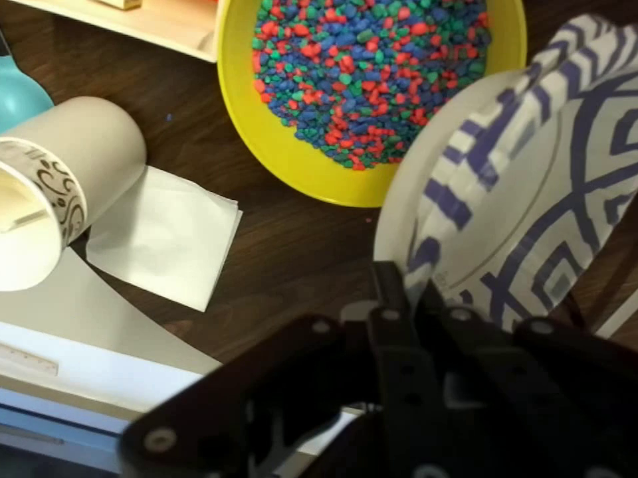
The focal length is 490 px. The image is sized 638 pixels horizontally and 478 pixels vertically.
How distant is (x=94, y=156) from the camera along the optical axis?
1.059ft

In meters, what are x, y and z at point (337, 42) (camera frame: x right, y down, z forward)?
(0.011, -0.118, 0.293)

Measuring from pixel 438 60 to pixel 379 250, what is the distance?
0.604ft

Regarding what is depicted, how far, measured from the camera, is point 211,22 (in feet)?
1.100

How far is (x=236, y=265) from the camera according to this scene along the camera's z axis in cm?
44.6

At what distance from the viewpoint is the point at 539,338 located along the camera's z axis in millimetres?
117

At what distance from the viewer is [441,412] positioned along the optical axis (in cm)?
8.5

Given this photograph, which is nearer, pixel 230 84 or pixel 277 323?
pixel 230 84

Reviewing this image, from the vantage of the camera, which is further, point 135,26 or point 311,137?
point 311,137

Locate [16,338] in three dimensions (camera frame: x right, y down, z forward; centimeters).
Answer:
(-51.6, 17.1, 81.9)

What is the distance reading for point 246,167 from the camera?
0.394 m

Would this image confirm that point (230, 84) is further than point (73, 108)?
No

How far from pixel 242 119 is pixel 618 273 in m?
0.328

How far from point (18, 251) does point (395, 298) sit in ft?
0.877

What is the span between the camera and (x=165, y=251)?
1.426 ft

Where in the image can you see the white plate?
[549,193]

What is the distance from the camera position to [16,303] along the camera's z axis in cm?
82.6

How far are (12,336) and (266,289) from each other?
0.604 metres
